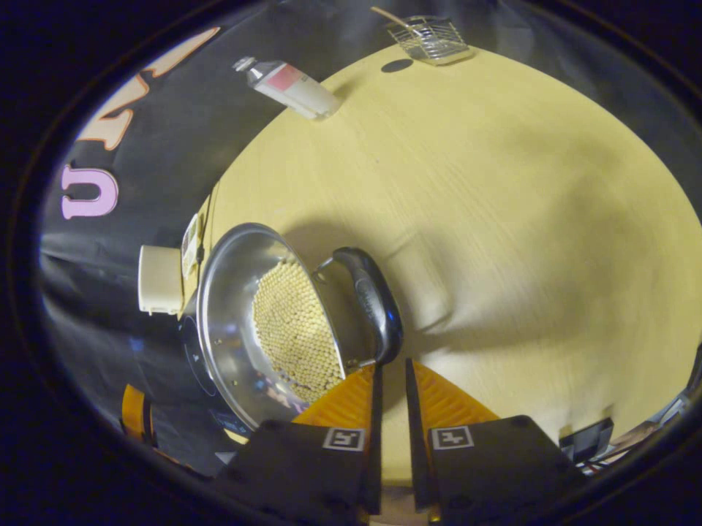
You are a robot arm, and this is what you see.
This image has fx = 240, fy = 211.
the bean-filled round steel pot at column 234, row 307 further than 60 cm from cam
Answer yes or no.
no
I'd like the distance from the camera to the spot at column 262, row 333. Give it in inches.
11.7
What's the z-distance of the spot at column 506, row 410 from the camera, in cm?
12.3
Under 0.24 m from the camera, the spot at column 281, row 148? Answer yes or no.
no
